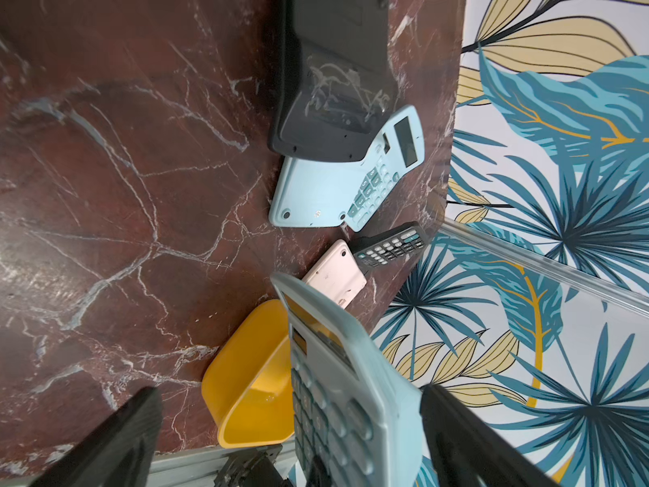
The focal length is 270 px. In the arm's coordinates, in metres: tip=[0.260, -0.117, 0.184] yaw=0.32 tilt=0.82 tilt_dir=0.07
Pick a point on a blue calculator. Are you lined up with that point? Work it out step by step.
Blue calculator: at (325, 193)
Going straight down, the gripper lands at: (117, 213)
Offset right in the image ≈ 0.189 m
Offset up in the image ≈ -0.045 m (measured in the arm's xy plane; from this camera angle, the point appears above the landing spot)
Image right, in the arm's axes = (cos(yaw), sin(yaw)) = (cos(0.32), sin(0.32)) = (0.949, 0.315)
Image up, in the arm's axes = (-sin(yaw), cos(yaw)) = (-0.315, 0.949)
Move = offset right × image right + offset up × image up = 0.189 × (0.949, 0.315) + (-0.045) × (-0.315, 0.949) = (0.194, 0.017) m
New position = tip + move = (0.260, -0.117) + (0.194, 0.017) = (0.454, -0.100) m
Length of the move = √(0.194² + 0.017²) = 0.195 m
Lined up (within 0.02 m)? 0.195 ≥ 0.02, so no
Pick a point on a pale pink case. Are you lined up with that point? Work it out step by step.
Pale pink case: at (336, 278)
Going straight down, the gripper lands at: (117, 213)
Offset right in the image ≈ 0.231 m
Offset up in the image ≈ -0.192 m
Image right, in the arm's axes = (cos(yaw), sin(yaw)) = (cos(0.32), sin(0.32)) = (0.949, 0.315)
Image up, in the arm's axes = (-sin(yaw), cos(yaw)) = (-0.315, 0.949)
Move = offset right × image right + offset up × image up = 0.231 × (0.949, 0.315) + (-0.192) × (-0.315, 0.949) = (0.280, -0.109) m
New position = tip + move = (0.260, -0.117) + (0.280, -0.109) = (0.540, -0.226) m
Length of the move = √(0.280² + (-0.109)²) = 0.300 m
Lined up (within 0.02 m)? 0.300 ≥ 0.02, so no
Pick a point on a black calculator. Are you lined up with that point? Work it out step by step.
Black calculator: at (373, 251)
Going straight down, the gripper lands at: (117, 213)
Offset right in the image ≈ 0.306 m
Offset up in the image ≈ -0.177 m
Image right, in the arm's axes = (cos(yaw), sin(yaw)) = (cos(0.32), sin(0.32)) = (0.949, 0.315)
Image up, in the arm's axes = (-sin(yaw), cos(yaw)) = (-0.315, 0.949)
Move = offset right × image right + offset up × image up = 0.306 × (0.949, 0.315) + (-0.177) × (-0.315, 0.949) = (0.346, -0.072) m
New position = tip + move = (0.260, -0.117) + (0.346, -0.072) = (0.606, -0.189) m
Length of the move = √(0.346² + (-0.072)²) = 0.353 m
Lined up (within 0.02 m)? 0.353 ≥ 0.02, so no
